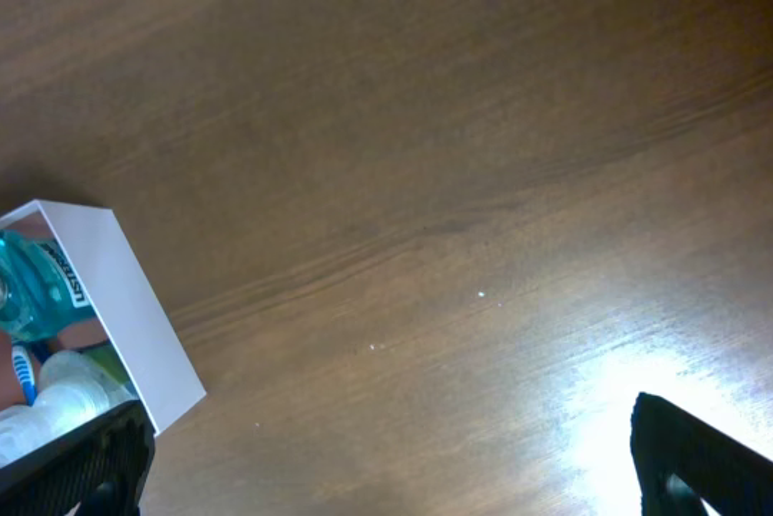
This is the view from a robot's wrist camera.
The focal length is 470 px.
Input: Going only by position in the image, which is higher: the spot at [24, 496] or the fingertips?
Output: The fingertips
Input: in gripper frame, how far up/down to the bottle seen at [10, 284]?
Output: Down by 6.2 cm
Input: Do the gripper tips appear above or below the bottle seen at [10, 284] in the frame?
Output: Below
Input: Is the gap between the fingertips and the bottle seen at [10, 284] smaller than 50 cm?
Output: Yes
